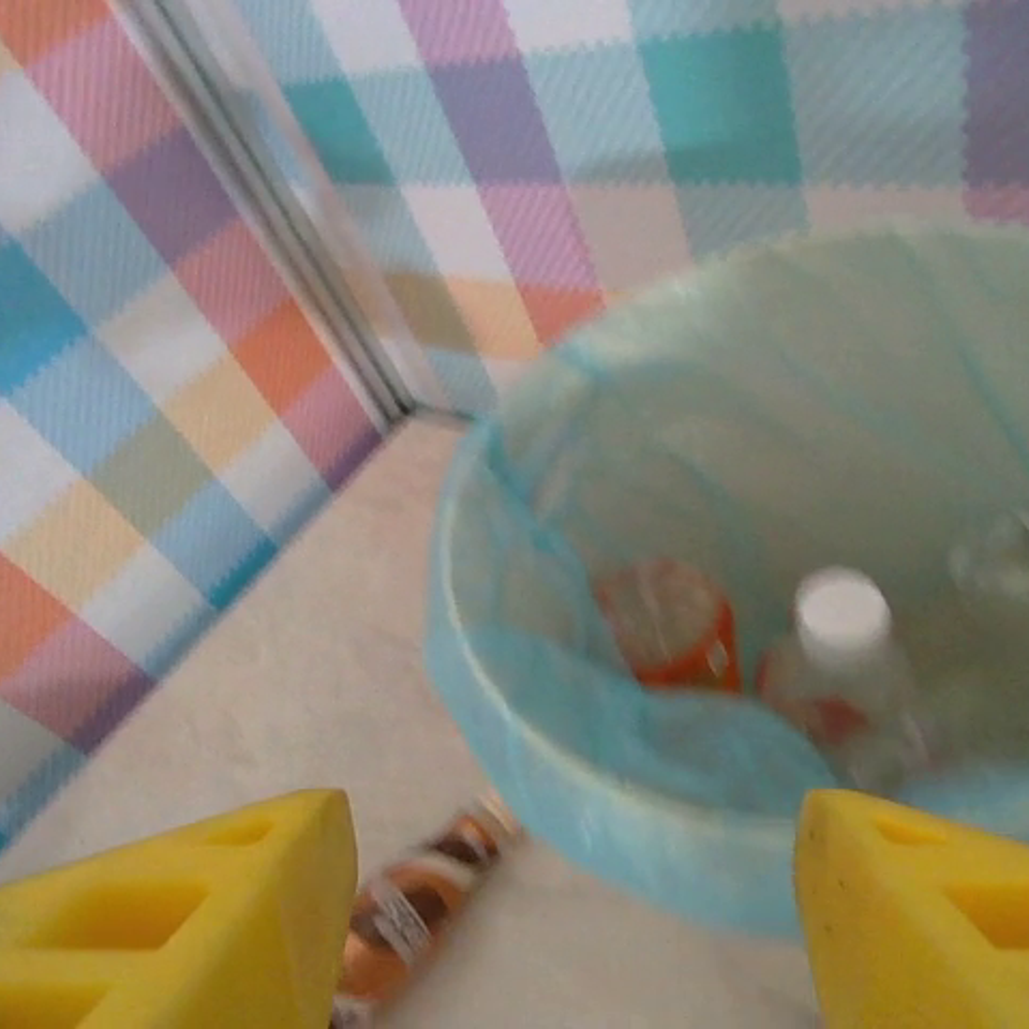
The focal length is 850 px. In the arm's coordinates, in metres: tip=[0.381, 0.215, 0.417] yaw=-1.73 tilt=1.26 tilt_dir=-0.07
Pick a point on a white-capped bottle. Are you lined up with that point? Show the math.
White-capped bottle: pixel (843, 642)
Spot straight below the gripper: below the image
Offset right in the image ≈ 0.048 m
Offset up in the image ≈ 0.140 m
Image right, in the arm's axes = (cos(yaw), sin(yaw)) = (cos(-1.73), sin(-1.73)) = (-0.159, -0.987)
Image up, in the arm's axes = (-sin(yaw), cos(yaw)) = (0.987, -0.159)
Move = offset right * image right + offset up * image up = 0.048 * (-0.159, -0.987) + 0.140 * (0.987, -0.159) = (0.131, -0.070) m
New position = tip + move = (0.381, 0.215) + (0.131, -0.070) = (0.512, 0.145) m
Distance to move = sqrt(0.131^2 + (-0.070)^2) = 0.149 m
Lined up (within 0.02 m)? 0.149 >= 0.02, so no
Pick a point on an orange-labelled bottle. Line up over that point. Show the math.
Orange-labelled bottle: pixel (410, 910)
Spot straight below the gripper: below the image
Offset right in the image ≈ -0.206 m
Offset up in the image ≈ 0.141 m
Image right, in the arm's axes = (cos(yaw), sin(yaw)) = (cos(-1.73), sin(-1.73)) = (-0.159, -0.987)
Image up, in the arm's axes = (-sin(yaw), cos(yaw)) = (0.987, -0.159)
Move = offset right * image right + offset up * image up = -0.206 * (-0.159, -0.987) + 0.141 * (0.987, -0.159) = (0.172, 0.181) m
New position = tip + move = (0.381, 0.215) + (0.172, 0.181) = (0.553, 0.396) m
Distance to move = sqrt(0.172^2 + 0.181^2) = 0.250 m
Lined up to begin with (within 0.02 m)? 0.250 >= 0.02, so no
